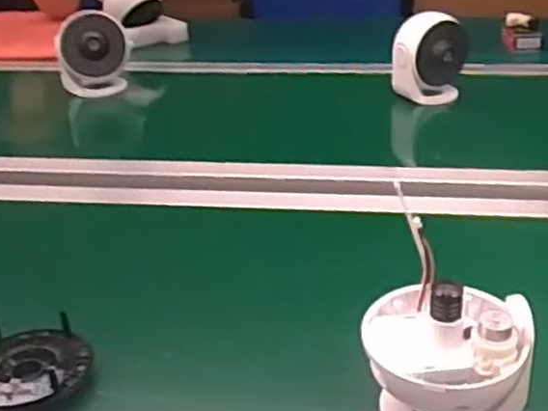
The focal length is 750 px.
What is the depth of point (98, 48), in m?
1.270
